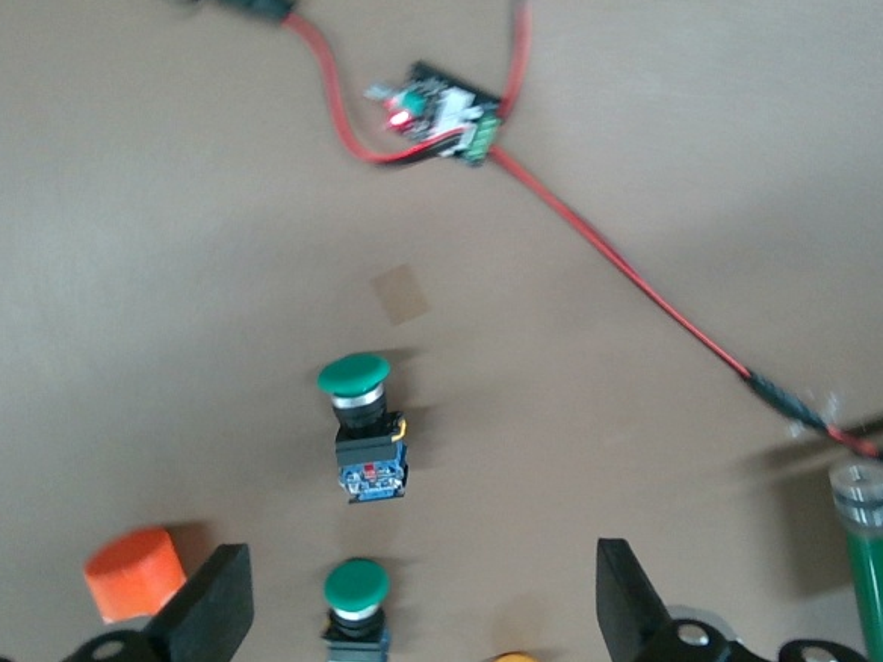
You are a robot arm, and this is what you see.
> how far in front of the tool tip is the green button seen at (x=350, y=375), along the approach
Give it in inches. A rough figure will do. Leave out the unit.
6
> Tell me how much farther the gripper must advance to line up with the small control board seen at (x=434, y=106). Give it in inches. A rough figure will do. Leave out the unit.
5
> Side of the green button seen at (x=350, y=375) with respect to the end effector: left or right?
left
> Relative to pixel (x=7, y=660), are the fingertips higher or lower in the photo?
higher
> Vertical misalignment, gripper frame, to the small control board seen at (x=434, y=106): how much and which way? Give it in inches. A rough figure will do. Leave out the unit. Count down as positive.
-6
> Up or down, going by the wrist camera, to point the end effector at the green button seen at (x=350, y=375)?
up
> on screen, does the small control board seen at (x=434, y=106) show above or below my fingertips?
above
